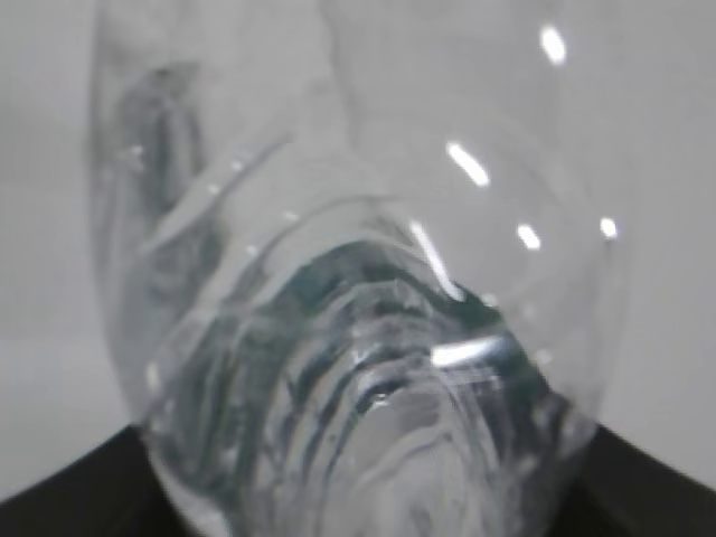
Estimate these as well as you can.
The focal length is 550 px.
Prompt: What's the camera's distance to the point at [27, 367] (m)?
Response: Approximately 0.270 m.

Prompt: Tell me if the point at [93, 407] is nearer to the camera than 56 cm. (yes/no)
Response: yes

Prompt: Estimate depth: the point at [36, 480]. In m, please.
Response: I'd say 0.260 m.

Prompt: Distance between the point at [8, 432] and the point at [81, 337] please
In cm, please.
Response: Roughly 5.9 cm in a straight line.

